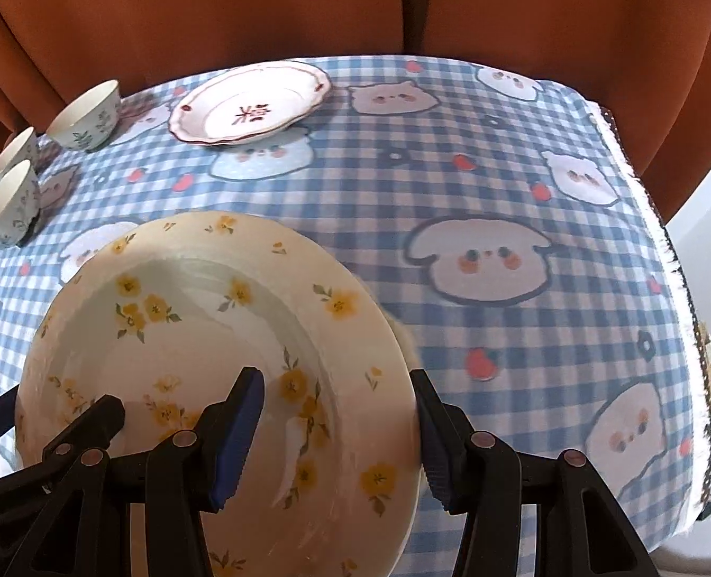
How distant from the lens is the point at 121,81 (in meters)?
0.355

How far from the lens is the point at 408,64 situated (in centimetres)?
35.0

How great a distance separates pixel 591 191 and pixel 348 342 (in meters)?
0.325

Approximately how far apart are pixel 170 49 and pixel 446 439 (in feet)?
1.824

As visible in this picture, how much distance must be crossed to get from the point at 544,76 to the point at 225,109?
1.526 feet

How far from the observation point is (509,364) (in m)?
0.193

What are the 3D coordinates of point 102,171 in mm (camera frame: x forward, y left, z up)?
(293, 309, 148)

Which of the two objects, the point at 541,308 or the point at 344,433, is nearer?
the point at 344,433

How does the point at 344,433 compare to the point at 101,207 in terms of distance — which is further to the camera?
the point at 101,207

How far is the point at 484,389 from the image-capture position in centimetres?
18.6

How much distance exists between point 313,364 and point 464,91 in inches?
15.43

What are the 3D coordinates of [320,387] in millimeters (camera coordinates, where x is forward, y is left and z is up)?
(107, 12, -34)

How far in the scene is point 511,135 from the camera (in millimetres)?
303

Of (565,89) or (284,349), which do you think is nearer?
(284,349)

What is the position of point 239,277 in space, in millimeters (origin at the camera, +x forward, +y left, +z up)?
(125, 47, 4)

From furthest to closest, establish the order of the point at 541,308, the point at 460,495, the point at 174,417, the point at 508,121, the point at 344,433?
the point at 508,121 > the point at 541,308 > the point at 174,417 > the point at 344,433 > the point at 460,495

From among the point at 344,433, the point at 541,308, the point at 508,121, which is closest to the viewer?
the point at 344,433

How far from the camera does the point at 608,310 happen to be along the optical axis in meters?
0.209

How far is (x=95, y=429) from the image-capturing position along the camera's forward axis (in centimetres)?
9.4

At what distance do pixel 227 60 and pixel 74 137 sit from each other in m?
0.245

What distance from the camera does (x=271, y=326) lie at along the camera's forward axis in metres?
0.126

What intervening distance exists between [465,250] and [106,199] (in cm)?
35.8

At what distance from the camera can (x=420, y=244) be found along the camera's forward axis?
0.766 feet
